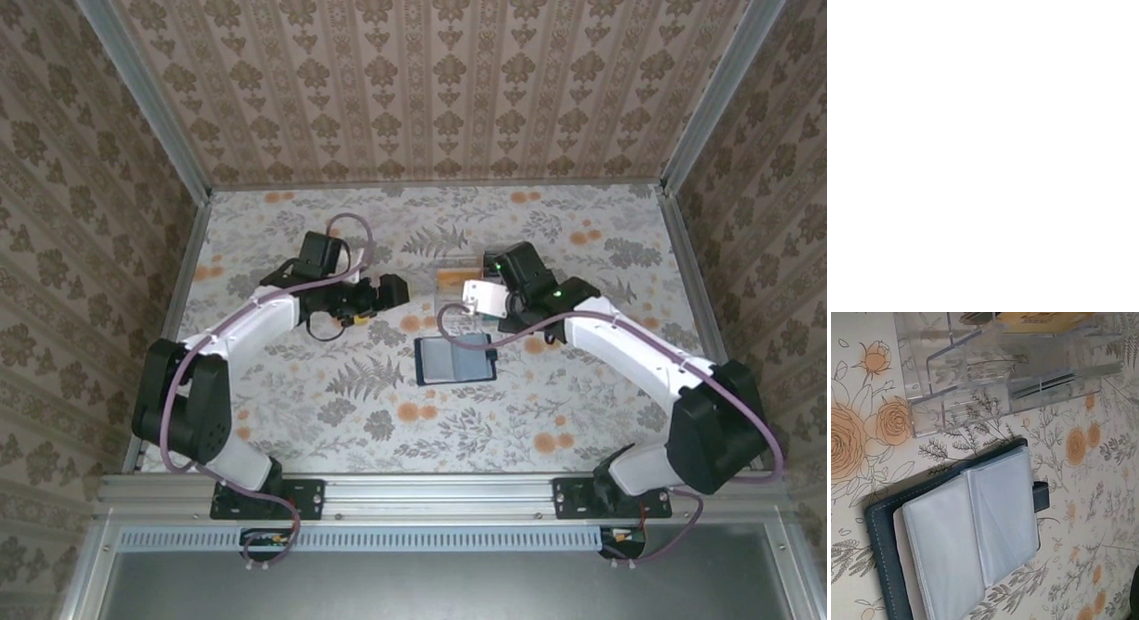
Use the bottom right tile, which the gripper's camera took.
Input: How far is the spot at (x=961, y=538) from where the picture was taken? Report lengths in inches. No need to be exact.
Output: 10 inches
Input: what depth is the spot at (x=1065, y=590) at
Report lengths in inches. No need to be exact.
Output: 15 inches
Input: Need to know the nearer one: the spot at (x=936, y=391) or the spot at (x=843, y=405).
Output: The spot at (x=843, y=405)
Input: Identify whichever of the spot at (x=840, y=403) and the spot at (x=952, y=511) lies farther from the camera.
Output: The spot at (x=952, y=511)
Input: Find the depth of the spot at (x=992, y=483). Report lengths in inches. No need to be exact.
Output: 10 inches
